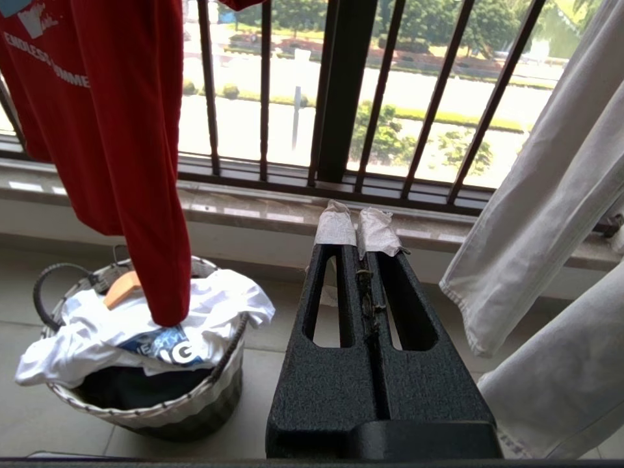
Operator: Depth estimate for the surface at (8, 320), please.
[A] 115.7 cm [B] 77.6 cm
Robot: A
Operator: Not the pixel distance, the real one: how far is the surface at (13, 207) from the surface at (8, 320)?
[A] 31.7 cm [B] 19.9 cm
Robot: A
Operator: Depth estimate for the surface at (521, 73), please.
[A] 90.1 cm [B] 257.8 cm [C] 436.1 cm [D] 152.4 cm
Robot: A
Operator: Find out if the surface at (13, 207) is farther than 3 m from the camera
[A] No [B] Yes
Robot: A
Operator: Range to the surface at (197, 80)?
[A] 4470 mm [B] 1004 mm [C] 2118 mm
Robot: B
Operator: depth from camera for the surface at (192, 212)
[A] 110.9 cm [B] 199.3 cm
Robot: A
